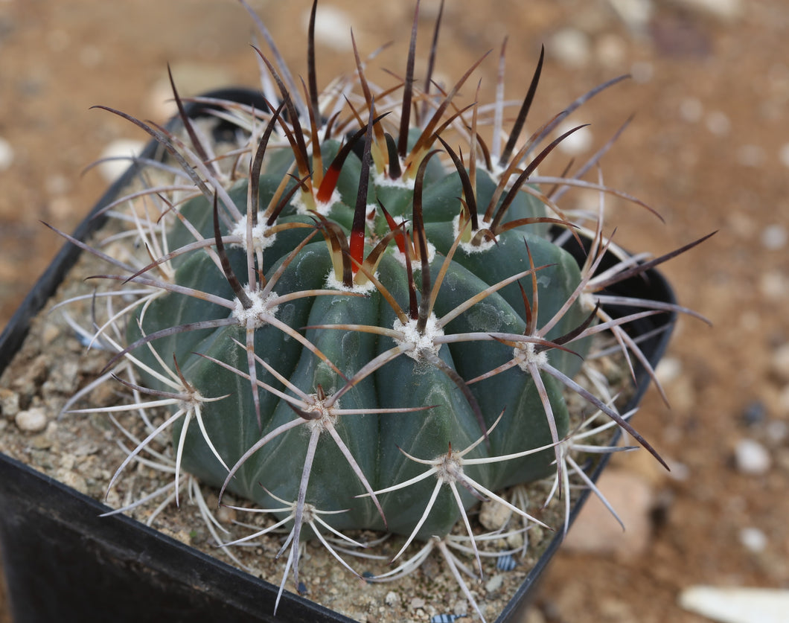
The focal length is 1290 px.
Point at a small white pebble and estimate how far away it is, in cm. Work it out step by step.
Pixel: (120, 154)
Edge pixels: (102, 176), (135, 141)
Size in the image = √((135 − 102)² + (176 − 141)²) = 48 px
Actual size ≈ 1.3 cm
Depth = focal length × actual size ÷ size in the image = 1290 × 1.3 ÷ 48 = 34.9 cm
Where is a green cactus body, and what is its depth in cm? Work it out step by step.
Pixel: (363, 349)
Edge pixels: (132, 340), (575, 356)
Size in the image = √((575 − 132)² + (356 − 340)²) = 443 px
Actual size ≈ 6.9 cm
Depth = focal length × actual size ÷ size in the image = 1290 × 6.9 ÷ 443 = 20.1 cm
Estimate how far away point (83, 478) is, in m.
0.219
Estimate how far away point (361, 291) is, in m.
0.197
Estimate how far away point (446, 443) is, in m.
0.197
